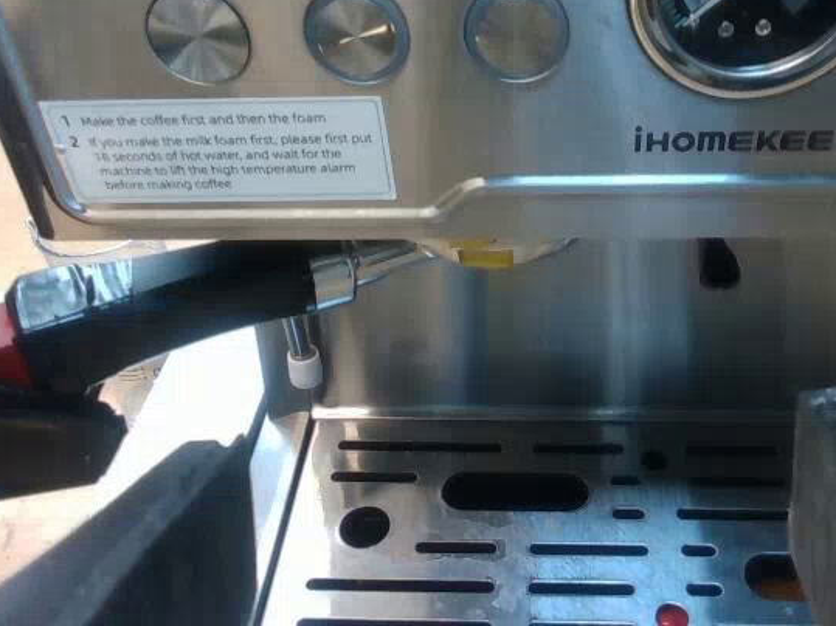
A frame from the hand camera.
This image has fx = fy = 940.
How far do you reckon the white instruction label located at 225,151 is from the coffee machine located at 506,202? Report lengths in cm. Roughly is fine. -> Approx. 6 cm
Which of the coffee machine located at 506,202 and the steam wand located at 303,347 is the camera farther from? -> The steam wand
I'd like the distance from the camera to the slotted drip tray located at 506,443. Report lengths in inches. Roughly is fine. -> Approx. 15 in
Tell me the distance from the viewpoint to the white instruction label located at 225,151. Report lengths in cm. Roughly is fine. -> Approx. 20 cm
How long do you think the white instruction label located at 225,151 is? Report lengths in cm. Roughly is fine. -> Approx. 7 cm
